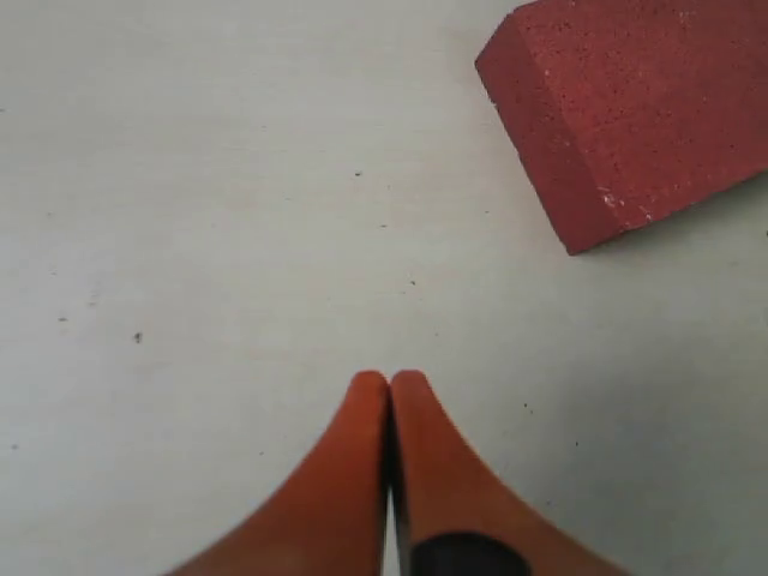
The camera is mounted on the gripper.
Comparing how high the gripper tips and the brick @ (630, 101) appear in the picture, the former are lower.
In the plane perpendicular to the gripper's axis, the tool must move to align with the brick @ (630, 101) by 0.11 m right and 0.04 m up.
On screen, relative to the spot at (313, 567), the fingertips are higher.
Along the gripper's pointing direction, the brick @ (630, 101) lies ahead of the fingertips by 0.19 m.
